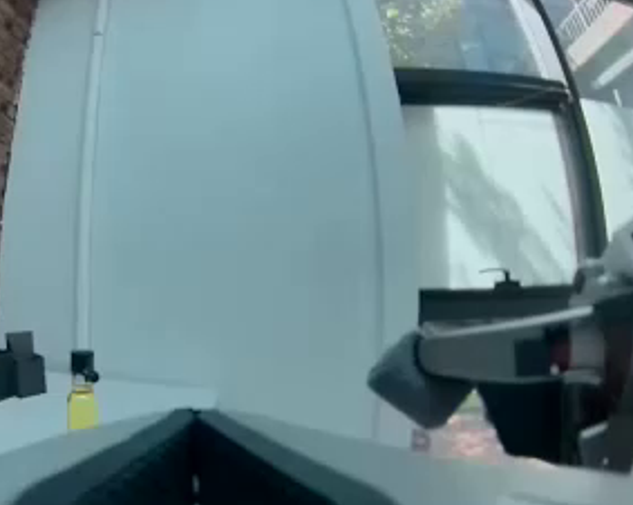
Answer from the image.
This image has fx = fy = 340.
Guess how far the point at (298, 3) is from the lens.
Approx. 98.0 centimeters

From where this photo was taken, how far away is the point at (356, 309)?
Approx. 91.2 centimeters

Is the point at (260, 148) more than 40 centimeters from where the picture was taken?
Yes

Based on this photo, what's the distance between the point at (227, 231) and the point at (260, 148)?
Approx. 25.4 centimeters

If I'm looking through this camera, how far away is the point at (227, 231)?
Approx. 90.2 centimeters

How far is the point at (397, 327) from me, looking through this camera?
Approx. 88.1 centimeters

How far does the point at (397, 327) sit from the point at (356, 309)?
Approx. 10.9 centimeters

